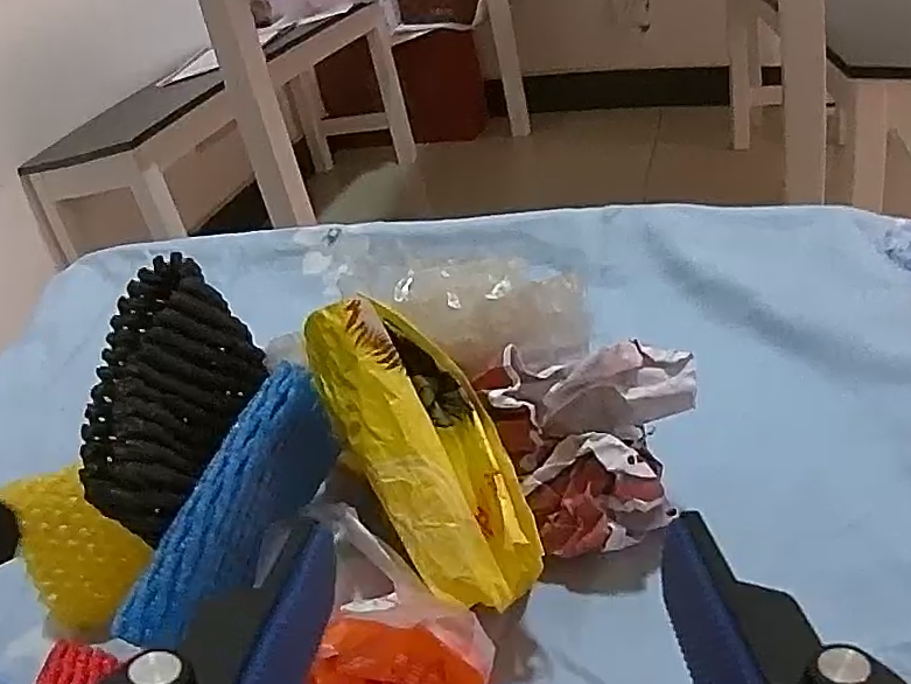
(1) How wide must the gripper open to fit around the yellow plastic bag at (413, 423)?
1) 35 millimetres
2) 16 millimetres
3) 166 millimetres
4) 76 millimetres
Solution: 1) 35 millimetres
(2) What's the distance from my viewpoint to the yellow wrapper at (83, 559)?
1) 414 millimetres
2) 1695 millimetres
3) 838 millimetres
4) 205 millimetres
Solution: 4) 205 millimetres
(3) Quick one: depth of the yellow plastic bag at (413, 423)?
1) 182 millimetres
2) 90 millimetres
Solution: 1) 182 millimetres
(4) How long is the yellow plastic bag at (413, 423) from one end to the other?
1) 56 millimetres
2) 90 millimetres
Solution: 2) 90 millimetres
